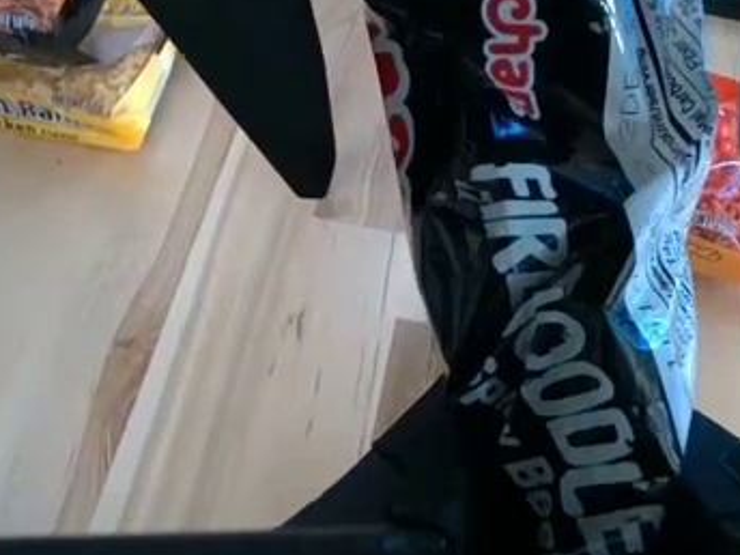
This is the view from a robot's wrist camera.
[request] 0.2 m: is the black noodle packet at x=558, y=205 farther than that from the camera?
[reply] No
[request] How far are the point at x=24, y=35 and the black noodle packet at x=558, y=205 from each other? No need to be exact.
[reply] 0.26 m
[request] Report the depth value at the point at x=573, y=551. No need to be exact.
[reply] 0.07 m
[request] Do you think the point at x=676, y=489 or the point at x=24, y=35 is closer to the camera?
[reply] The point at x=676, y=489
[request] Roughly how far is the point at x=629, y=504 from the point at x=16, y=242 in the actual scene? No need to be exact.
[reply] 0.29 m
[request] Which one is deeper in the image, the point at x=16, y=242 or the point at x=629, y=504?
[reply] The point at x=16, y=242
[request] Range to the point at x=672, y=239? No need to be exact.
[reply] 0.08 m
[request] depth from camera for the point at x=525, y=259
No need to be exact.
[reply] 0.07 m
